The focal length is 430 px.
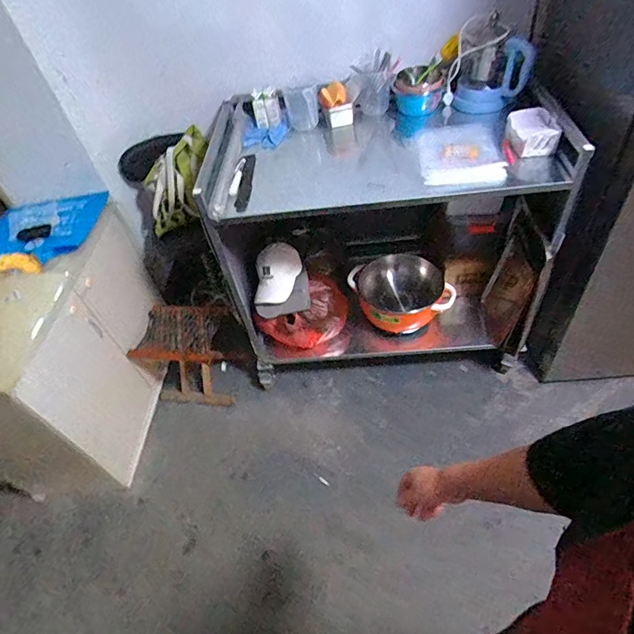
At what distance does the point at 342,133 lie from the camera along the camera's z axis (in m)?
1.50

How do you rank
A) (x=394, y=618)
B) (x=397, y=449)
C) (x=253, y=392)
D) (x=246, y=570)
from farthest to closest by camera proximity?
(x=253, y=392), (x=397, y=449), (x=246, y=570), (x=394, y=618)

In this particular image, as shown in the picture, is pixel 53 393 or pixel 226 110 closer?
pixel 53 393

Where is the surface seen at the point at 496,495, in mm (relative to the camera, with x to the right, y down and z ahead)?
(233, 231, 561)

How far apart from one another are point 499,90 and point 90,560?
6.745 ft

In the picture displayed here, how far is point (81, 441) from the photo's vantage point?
1.45 metres

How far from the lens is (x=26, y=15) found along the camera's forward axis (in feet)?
4.14

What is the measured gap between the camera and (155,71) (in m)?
1.52

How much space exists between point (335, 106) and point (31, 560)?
1878 mm

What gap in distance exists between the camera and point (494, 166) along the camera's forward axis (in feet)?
4.05

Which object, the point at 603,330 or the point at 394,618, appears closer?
the point at 394,618

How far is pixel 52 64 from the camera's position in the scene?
1.38 m

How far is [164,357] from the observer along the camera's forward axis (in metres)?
1.79

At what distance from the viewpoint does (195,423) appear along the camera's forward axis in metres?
1.79

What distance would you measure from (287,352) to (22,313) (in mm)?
892

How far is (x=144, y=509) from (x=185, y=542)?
19.9 centimetres

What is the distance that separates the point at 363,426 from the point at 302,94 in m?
1.23

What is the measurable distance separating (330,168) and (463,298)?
82.3 centimetres

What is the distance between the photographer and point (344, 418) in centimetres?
174.5

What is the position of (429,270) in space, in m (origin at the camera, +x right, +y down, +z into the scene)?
(0.454, -0.189, 1.755)

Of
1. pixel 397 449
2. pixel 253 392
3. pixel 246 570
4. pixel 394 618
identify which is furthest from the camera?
pixel 253 392

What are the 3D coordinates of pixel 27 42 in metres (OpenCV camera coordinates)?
(-0.870, -0.826, 1.306)

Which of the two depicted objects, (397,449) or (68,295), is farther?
(397,449)
